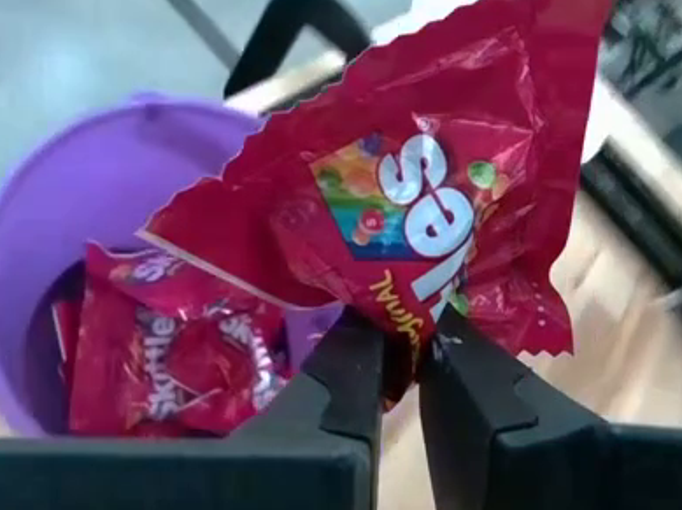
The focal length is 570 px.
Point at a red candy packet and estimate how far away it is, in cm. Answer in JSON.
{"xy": [179, 374], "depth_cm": 25.6}
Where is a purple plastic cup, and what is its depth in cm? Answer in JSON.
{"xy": [106, 172], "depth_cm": 22.0}
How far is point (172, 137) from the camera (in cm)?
22.9
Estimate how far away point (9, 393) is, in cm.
14.9
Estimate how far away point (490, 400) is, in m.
0.066
